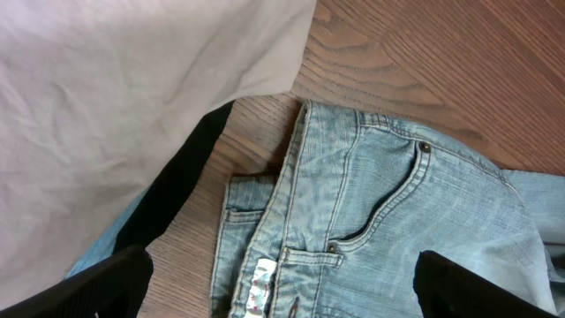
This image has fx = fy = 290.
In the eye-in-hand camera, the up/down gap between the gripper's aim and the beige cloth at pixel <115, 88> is 3.5 centimeters up.
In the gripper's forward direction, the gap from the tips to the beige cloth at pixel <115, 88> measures 10.3 centimeters.
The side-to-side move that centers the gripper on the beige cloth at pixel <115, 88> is 10.1 centimeters to the left.
